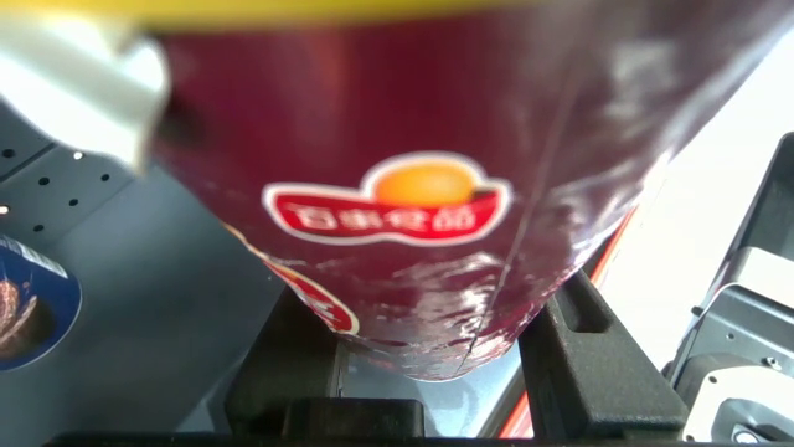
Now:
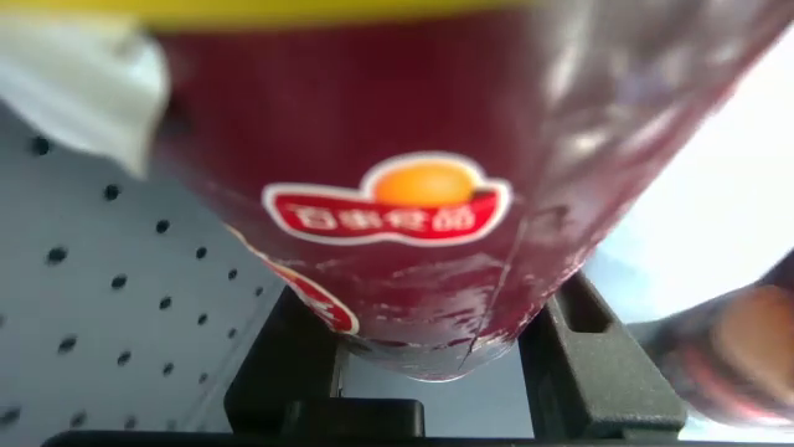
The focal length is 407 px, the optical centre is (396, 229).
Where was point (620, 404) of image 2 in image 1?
on the gripper
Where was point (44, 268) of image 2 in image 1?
out of view
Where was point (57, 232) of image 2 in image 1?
out of view
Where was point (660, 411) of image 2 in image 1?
on the gripper
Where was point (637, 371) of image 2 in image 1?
on the gripper
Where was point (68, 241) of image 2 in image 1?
out of view
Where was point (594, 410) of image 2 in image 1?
on the gripper
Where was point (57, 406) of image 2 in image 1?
out of view
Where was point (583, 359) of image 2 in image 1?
on the gripper
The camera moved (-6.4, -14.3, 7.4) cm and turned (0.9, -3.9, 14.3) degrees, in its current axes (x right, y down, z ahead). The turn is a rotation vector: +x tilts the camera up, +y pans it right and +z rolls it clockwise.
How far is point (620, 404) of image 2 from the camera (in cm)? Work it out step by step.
Match in image 1: it moves with the camera, so can't triangulate
Depth by eye ≈ 6.9 cm
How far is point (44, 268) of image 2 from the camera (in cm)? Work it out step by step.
Match in image 1: out of view, so can't triangulate
Depth by eye ≈ 12.6 cm
